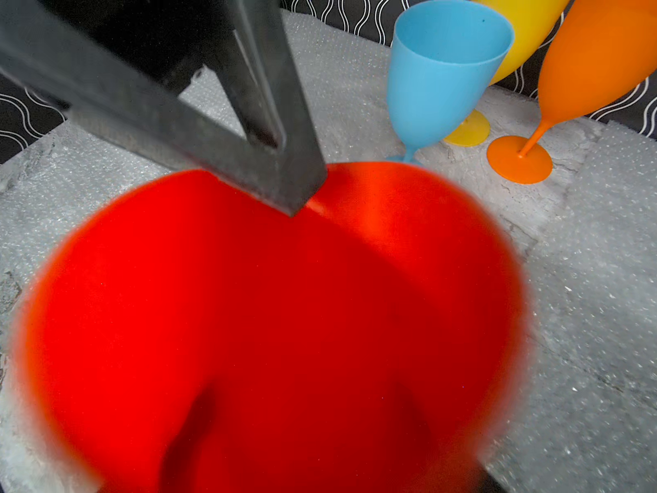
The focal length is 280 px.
- I'd like the distance from the camera to the point at (178,467). Report lengths in inches. A rough figure will do.
- Approximately 3 inches.
- Say the depth of the point at (567,33). Report lengths in inches. A rough figure will do.
- Approximately 10 inches.
- Report the depth value at the point at (578,350). Report lengths in inches. A rough figure will do.
- Approximately 11 inches.
- Tell me how far into the scene the point at (552,91) sits, measured from the camera. Report lengths in inches. A rough figure will do.
- Approximately 11 inches.
- What's farther from the viewpoint: the point at (34,476) or the point at (614,220)?
- The point at (614,220).
- Work out how far the point at (578,350) is from the point at (614,220). Report lengths in inches. A rough figure will do.
- Approximately 6 inches.
- Taking depth into account, what's the distance between the point at (426,137) and the point at (552,91) in inches? A rough figure will do.
- Approximately 5 inches.
